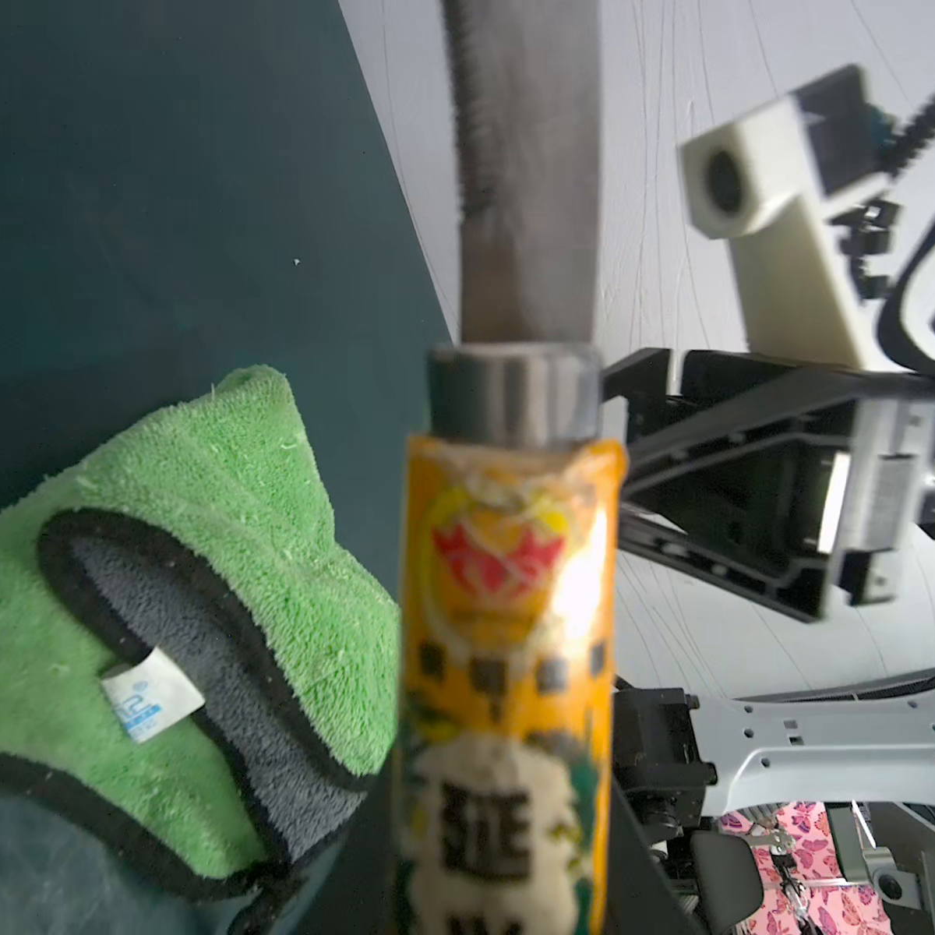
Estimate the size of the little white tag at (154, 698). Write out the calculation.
True size ~ 2.0 cm
Edges: (134, 665), (172, 726)
Size in the image = sqrt((172 - 134)**2 + (726 - 665)**2) = 72 px
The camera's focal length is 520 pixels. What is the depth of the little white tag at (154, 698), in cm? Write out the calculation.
Depth = focal length * true size / size in the image = 520 * 2.0 / 72 = 14.4 cm
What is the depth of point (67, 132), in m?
0.195
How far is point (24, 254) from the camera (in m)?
0.169
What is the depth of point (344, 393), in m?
0.339
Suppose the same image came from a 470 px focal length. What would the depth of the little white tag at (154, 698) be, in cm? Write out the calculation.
Depth = focal length * true size / size in the image = 470 * 2.0 / 72 = 13.1 cm
